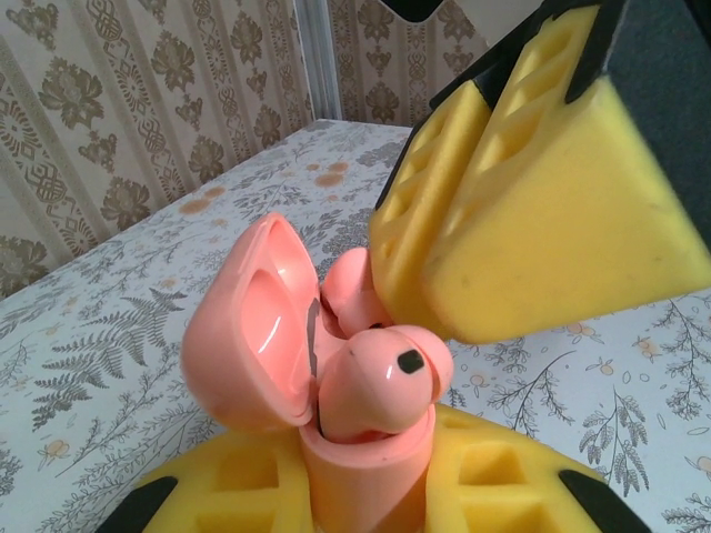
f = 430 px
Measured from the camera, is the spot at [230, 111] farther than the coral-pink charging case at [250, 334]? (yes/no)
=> Yes
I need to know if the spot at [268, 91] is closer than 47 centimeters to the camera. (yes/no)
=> No
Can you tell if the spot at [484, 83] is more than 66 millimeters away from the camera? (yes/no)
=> Yes
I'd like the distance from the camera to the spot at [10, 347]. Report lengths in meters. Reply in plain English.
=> In this image, the depth of the spot at [10, 347] is roughly 0.386 meters.
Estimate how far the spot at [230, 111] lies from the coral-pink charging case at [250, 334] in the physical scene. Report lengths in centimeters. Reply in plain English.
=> The segment joining the coral-pink charging case at [250, 334] and the spot at [230, 111] has a length of 67.6 centimeters.
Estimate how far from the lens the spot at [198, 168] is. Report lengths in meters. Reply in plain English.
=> Along the camera's viewing axis, the spot at [198, 168] is 0.634 meters out.
